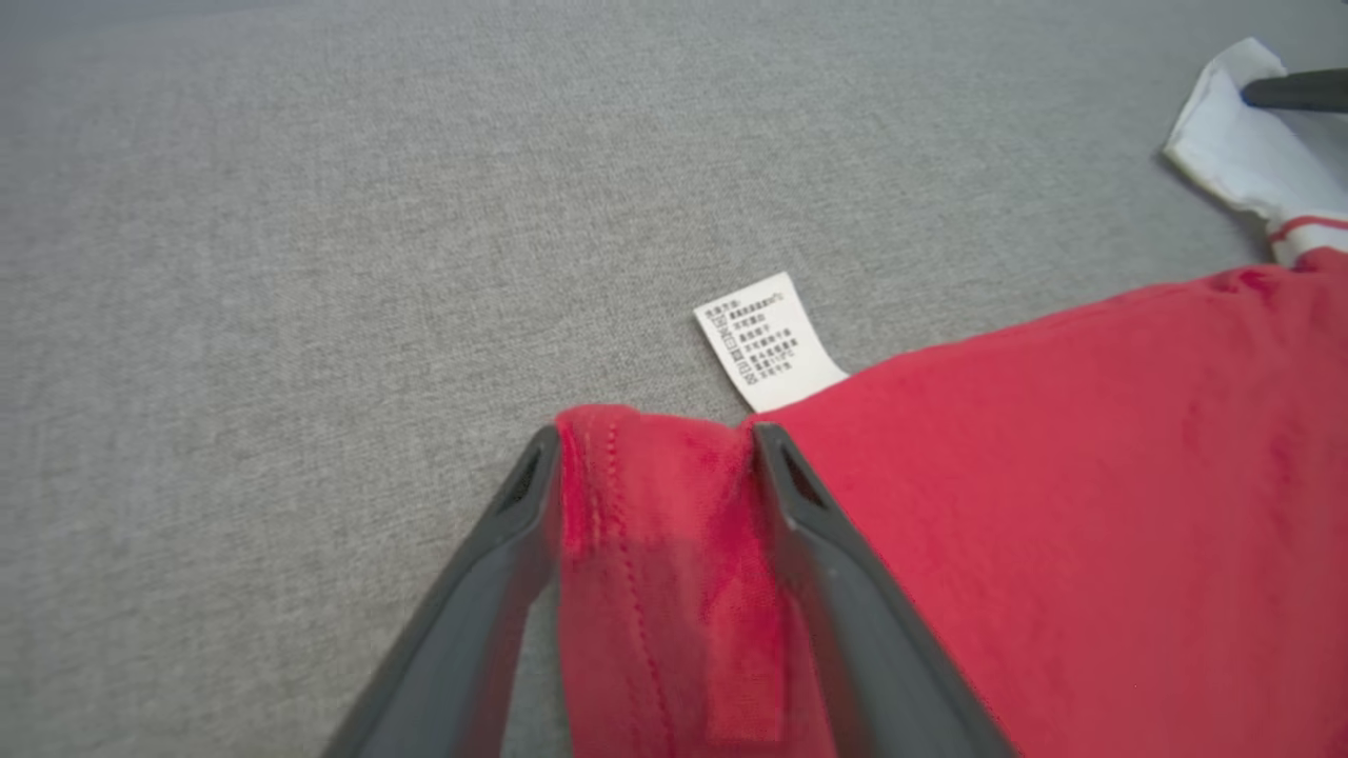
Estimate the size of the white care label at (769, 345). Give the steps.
True size ≈ 3.1 cm
Edges: (737, 290), (800, 398)
Apparent size = √((800 − 737)² + (398 − 290)²) = 125 px
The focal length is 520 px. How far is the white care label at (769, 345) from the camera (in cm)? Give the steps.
Distance = focal length × true size / apparent size = 520 × 3.1 / 125 = 12.9 cm
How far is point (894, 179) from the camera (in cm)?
15.5
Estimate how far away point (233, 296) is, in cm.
11.1
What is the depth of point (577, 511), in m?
0.098
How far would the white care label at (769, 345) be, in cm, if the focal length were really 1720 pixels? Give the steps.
Distance = focal length × true size / apparent size = 1720 × 3.1 / 125 = 42.7 cm
